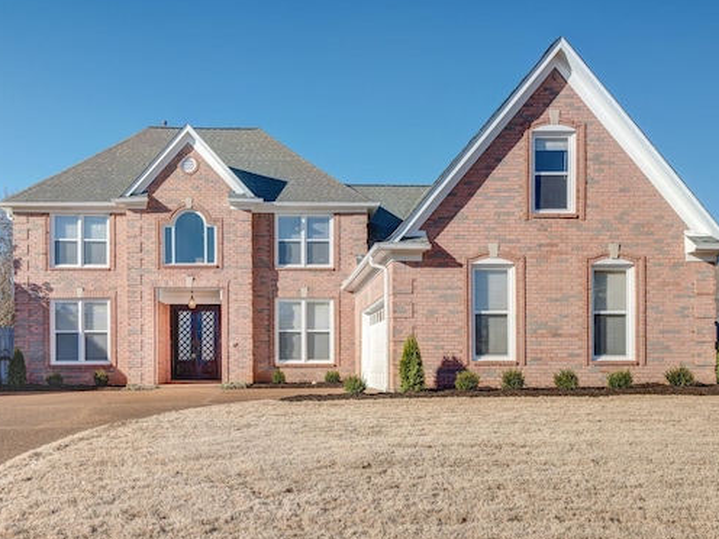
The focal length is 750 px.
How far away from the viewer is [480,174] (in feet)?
48.0

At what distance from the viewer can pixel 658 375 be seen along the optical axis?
14.7 meters

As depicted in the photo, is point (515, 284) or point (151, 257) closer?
point (515, 284)

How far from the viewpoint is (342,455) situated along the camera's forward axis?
7.88 m

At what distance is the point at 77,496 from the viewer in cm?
621

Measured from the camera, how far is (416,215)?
1417cm

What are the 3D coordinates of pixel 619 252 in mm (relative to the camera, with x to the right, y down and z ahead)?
(5037, -323, 14705)

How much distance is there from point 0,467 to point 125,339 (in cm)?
1343

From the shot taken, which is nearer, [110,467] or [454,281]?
[110,467]

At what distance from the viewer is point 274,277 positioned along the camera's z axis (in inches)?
836

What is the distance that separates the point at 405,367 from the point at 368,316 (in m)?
4.97

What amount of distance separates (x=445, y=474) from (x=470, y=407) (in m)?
4.76

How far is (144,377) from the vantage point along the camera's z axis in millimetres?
20320

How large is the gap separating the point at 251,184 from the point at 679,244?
37.7 feet

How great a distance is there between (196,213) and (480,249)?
9.13 metres

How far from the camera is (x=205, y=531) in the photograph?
17.4 feet

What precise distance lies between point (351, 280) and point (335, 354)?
3146 millimetres

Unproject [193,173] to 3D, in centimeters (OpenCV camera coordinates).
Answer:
(-455, -264, 2028)

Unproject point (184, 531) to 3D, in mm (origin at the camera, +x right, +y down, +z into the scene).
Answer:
(-1250, 1871, 5297)

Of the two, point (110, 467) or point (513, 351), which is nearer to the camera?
point (110, 467)

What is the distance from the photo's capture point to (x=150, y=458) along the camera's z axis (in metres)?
7.82

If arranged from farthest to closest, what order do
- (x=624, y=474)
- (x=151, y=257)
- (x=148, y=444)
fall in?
1. (x=151, y=257)
2. (x=148, y=444)
3. (x=624, y=474)

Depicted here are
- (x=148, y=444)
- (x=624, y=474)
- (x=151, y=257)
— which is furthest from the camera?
(x=151, y=257)
